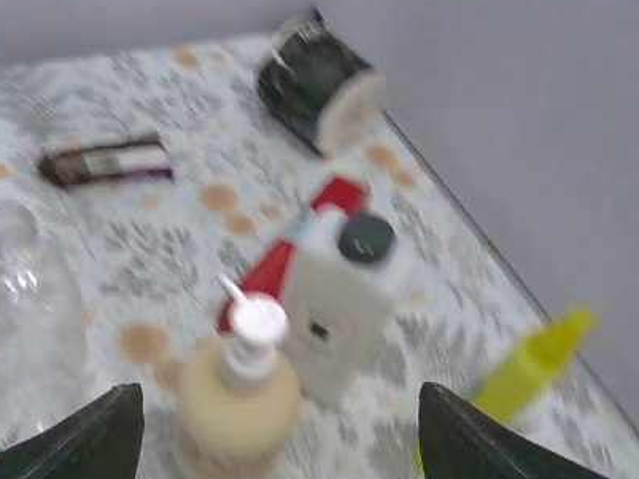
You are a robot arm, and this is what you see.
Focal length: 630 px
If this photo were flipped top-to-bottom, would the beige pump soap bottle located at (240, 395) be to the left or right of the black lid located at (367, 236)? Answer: Left.
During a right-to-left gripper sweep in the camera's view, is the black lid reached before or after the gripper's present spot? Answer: Before.
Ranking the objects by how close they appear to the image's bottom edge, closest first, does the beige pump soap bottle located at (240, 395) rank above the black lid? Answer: Yes.
